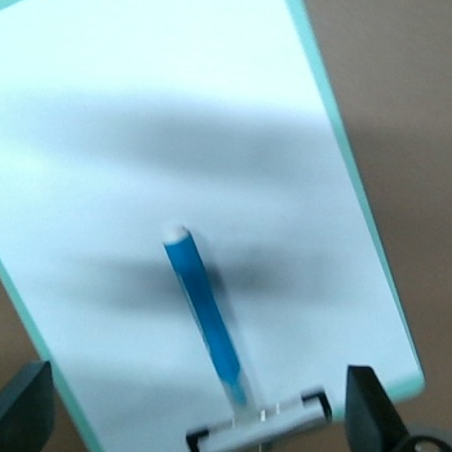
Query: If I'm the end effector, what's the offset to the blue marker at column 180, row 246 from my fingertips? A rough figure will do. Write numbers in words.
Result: one inch left, one inch up, five inches forward
